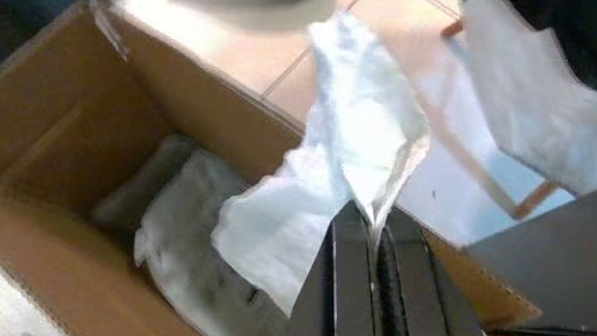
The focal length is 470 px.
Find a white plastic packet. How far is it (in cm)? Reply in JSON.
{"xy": [366, 140], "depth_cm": 10.4}
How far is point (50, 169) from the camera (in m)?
0.465
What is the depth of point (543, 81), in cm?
49.8
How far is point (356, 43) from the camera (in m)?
0.113
